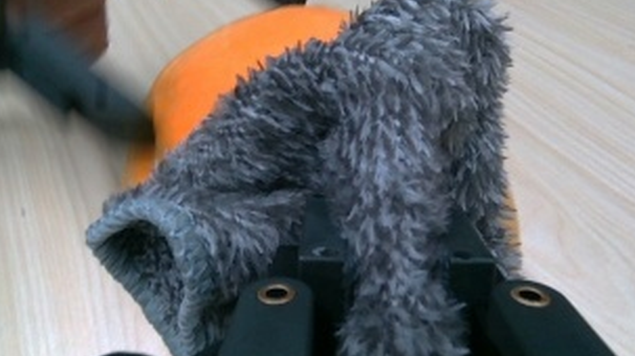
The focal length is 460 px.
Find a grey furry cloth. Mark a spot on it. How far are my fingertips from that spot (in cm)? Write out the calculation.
Where the fingertips would meet: pixel (366, 214), depth ≈ 11.2 cm
Grey furry cloth: pixel (359, 122), depth ≈ 8.3 cm
Forward = object depth - fingertip depth = 8.3 - 11.2 = -2.9 cm
Right of the fingertips ≈ -0.4 cm
Down from the fingertips ≈ -1.8 cm
Total distance = √(forward² + right² + down²) = √((-2.9)² + (-0.4)² + (-1.8)²) = 3.4 cm
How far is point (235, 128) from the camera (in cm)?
9.3
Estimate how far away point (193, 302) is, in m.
0.09
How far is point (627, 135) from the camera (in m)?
0.26
